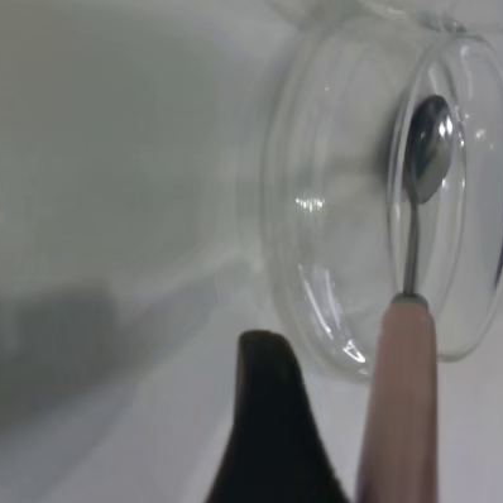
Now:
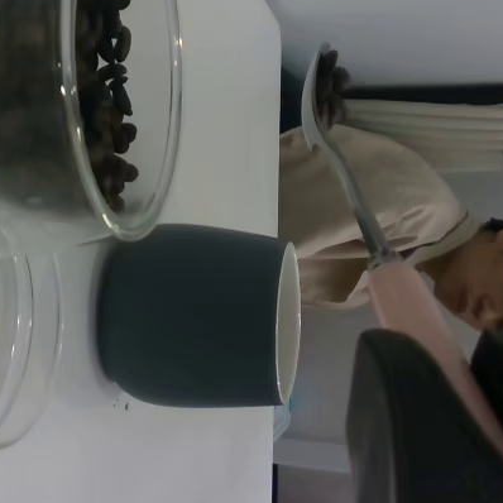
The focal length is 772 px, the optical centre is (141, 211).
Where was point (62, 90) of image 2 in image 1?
out of view
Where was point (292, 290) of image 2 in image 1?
out of view
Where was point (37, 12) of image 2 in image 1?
out of view
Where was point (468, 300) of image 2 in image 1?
out of view
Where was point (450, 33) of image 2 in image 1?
out of view
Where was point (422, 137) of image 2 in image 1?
out of view
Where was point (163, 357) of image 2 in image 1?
out of view
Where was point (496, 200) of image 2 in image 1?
out of view
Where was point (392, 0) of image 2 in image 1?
out of view
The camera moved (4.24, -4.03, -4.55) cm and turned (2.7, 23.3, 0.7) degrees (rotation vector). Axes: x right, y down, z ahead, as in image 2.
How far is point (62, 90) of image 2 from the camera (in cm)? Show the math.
In image 1: out of view, so can't triangulate
Depth by eye ≈ 16.2 cm
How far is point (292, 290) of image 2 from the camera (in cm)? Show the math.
In image 1: out of view, so can't triangulate
Depth by eye ≈ 39.3 cm
